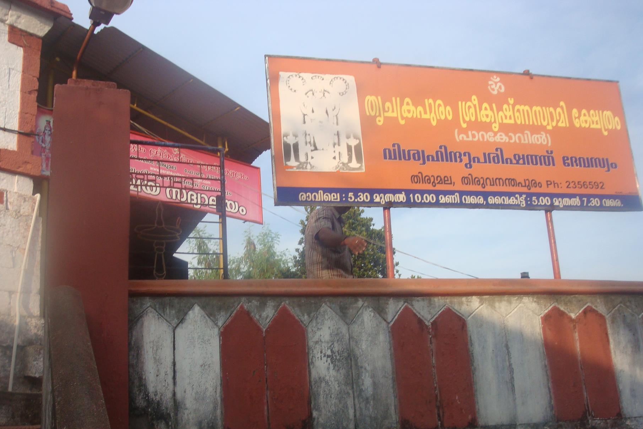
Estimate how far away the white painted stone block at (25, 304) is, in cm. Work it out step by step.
Opposite edges: (18, 288), (18, 320)
True span ≈ 30.9 cm
Span in pixels = 320 − 288 = 32 px
Focal length ≈ 560 px
Distance = focal length × true span / span in pixels = 560 × 30.9 / 32 = 540.8 cm
